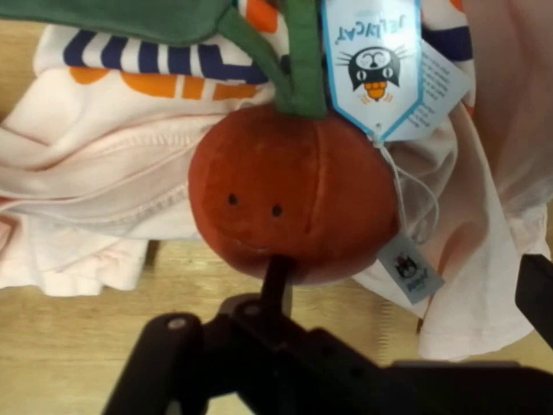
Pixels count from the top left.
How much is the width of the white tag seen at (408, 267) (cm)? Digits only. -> 1.5
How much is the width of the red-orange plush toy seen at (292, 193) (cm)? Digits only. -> 4.9
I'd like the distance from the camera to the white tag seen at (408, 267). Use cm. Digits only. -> 17.5
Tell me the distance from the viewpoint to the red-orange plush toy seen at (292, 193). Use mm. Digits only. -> 144
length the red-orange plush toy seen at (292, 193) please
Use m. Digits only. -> 0.078
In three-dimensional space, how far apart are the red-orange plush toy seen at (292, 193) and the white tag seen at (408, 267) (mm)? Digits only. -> 62
